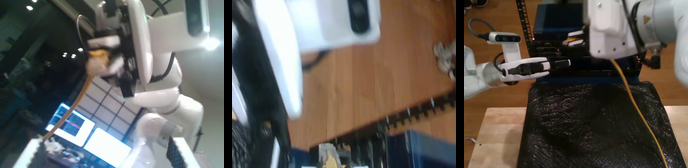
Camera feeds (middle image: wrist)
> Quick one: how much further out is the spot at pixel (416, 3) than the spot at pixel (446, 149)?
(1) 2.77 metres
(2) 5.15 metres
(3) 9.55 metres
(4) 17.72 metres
(1) 2.77 metres
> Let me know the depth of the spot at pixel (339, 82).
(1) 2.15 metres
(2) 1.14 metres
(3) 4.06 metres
(1) 2.15 metres
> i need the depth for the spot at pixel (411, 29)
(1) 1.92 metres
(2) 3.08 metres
(2) 3.08 metres
